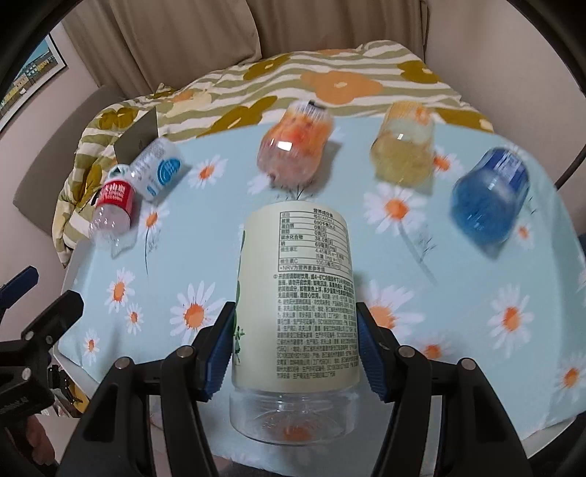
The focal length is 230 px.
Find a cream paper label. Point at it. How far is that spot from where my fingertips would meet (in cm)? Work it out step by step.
Where the fingertips would meet: pixel (295, 312), depth ≈ 12.9 cm
Cream paper label: pixel (297, 312), depth ≈ 8.3 cm
Ahead = object depth − fingertip depth = 8.3 − 12.9 = -4.6 cm
Right of the fingertips ≈ 0.0 cm
Down from the fingertips ≈ -1.3 cm
Total distance = √(ahead² + right² + down²) = √((-4.6)² + 0.0² + (-1.3)²) = 4.8 cm
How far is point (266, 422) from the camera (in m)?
0.067
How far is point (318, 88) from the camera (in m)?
0.613
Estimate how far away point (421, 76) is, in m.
0.569
